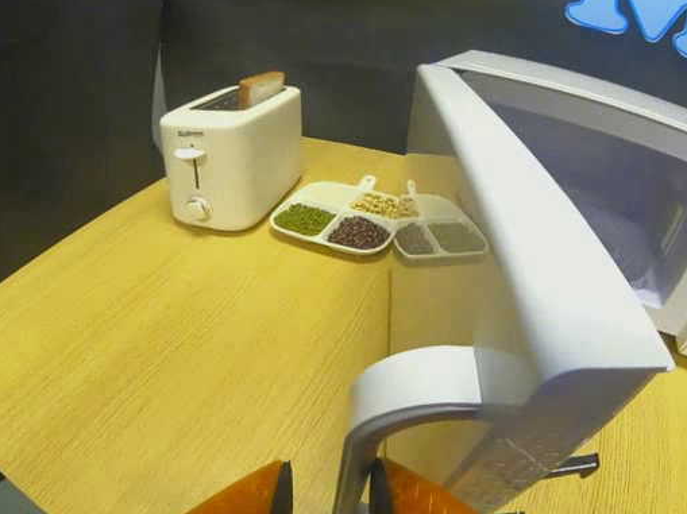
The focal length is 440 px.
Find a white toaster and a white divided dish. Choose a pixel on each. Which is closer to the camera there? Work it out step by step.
White toaster: pixel (234, 150), depth ~ 44.7 cm
White divided dish: pixel (330, 197), depth ~ 58.8 cm
Compare the depths: 44.7 < 58.8
Closer: white toaster
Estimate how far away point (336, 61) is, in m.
0.734
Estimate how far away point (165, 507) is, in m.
0.248
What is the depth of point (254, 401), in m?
0.329
